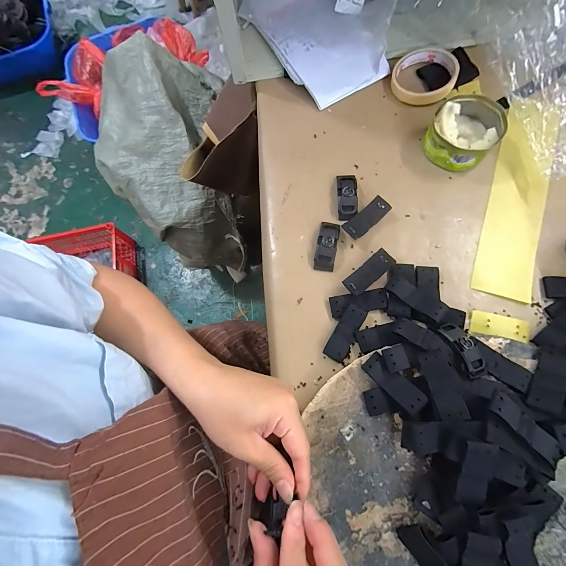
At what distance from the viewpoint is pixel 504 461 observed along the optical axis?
246 millimetres

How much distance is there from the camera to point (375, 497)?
281mm

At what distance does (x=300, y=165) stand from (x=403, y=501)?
0.409m

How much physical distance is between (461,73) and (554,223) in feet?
0.828

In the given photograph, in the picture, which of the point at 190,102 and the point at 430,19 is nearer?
the point at 430,19

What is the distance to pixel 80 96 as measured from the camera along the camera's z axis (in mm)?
1243

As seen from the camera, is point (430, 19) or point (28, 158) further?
point (28, 158)

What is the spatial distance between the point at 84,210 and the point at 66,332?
1382 mm

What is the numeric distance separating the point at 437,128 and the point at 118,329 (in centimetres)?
44.1

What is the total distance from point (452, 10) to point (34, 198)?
1687 mm

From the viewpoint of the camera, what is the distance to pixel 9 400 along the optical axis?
16.4 cm

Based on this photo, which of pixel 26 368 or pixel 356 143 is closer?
pixel 26 368

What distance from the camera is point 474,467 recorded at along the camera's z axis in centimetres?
24.7

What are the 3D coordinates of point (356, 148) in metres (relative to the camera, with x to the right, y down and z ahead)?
(0.105, -0.192, 0.407)

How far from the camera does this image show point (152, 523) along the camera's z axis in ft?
0.617

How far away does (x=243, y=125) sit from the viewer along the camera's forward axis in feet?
1.698

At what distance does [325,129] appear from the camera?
1.379 feet

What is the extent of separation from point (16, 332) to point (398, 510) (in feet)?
1.144

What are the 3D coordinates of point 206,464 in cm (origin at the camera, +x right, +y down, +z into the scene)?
(-7.1, 16.8, 26.4)

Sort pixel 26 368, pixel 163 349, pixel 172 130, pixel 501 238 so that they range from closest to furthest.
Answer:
pixel 26 368
pixel 163 349
pixel 501 238
pixel 172 130

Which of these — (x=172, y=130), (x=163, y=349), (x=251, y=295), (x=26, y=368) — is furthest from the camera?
(x=251, y=295)

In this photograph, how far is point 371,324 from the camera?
33.7 cm

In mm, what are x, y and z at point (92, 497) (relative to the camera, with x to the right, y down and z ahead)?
(-111, 125, 166)
